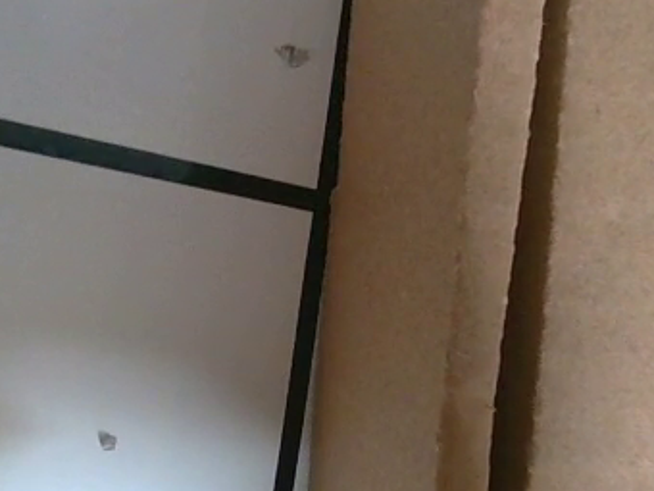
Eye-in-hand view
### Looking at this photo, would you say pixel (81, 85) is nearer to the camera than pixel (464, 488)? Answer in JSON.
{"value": false}

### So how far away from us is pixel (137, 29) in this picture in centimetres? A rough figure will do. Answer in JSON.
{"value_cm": 12}

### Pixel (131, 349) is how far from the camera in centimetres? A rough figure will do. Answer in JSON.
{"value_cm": 12}

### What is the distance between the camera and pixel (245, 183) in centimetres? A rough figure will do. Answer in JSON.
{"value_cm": 13}

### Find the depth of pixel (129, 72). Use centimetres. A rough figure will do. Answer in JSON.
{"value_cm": 12}

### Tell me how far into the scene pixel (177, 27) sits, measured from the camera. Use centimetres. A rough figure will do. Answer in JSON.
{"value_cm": 12}

